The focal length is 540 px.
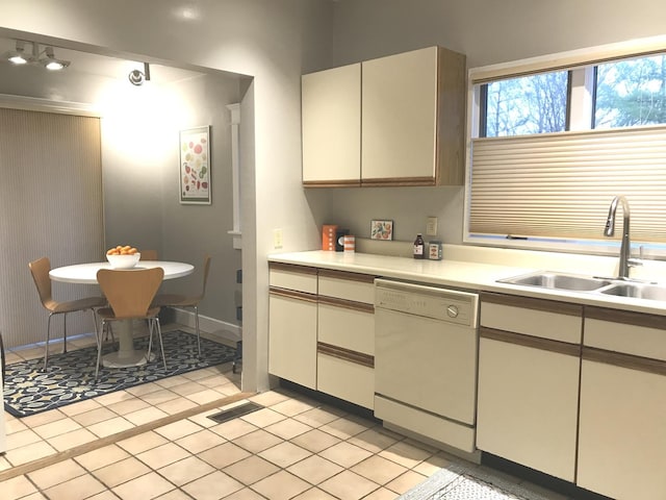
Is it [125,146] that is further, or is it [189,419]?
[125,146]

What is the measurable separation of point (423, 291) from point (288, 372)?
1.23 m

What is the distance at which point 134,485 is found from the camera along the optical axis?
2.44 m

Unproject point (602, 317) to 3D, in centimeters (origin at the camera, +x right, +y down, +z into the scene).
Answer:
(105, 26, 210)

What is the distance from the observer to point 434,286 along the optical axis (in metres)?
2.68

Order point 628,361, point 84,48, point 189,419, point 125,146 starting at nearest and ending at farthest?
point 628,361, point 84,48, point 189,419, point 125,146

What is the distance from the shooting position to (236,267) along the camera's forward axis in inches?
191

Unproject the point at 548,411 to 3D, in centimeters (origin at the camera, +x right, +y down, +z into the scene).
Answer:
(91, 68, 227)

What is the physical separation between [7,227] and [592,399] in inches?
177

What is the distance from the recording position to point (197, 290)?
17.4 feet

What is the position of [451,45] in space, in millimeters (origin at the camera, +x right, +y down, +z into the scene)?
(703, -1217, 3219)

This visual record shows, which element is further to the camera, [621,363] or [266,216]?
[266,216]

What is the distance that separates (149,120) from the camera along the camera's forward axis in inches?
213

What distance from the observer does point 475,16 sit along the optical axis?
3100 millimetres

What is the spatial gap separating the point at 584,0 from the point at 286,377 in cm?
271

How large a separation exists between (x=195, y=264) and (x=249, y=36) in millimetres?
2565

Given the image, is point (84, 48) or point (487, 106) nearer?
point (84, 48)

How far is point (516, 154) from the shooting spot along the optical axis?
118 inches

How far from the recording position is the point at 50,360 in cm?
425

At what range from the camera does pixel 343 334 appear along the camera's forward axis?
3.14 metres

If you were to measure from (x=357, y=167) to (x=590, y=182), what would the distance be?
1.34 metres

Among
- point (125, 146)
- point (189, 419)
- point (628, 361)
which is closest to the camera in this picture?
point (628, 361)

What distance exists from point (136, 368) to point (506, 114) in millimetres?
3137
